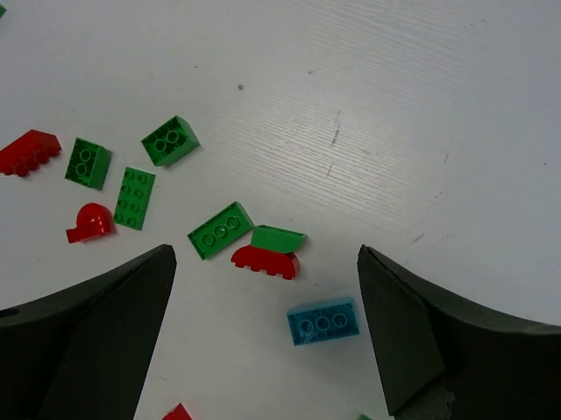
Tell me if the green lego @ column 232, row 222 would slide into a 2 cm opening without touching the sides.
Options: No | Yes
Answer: No
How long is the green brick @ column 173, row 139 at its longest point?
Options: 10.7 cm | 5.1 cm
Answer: 5.1 cm
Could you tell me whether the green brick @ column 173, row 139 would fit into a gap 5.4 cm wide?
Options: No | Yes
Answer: Yes
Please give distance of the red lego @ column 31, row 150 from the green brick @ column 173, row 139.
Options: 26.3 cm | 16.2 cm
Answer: 16.2 cm
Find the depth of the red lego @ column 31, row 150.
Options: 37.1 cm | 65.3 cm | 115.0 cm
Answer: 37.1 cm
